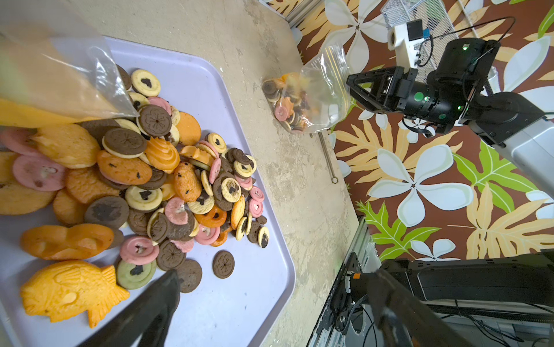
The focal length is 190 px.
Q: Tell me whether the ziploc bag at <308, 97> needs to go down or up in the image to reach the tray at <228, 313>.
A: Down.
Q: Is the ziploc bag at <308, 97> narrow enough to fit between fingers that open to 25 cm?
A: Yes.
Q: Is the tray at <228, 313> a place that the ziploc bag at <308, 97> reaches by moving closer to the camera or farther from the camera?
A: Closer.
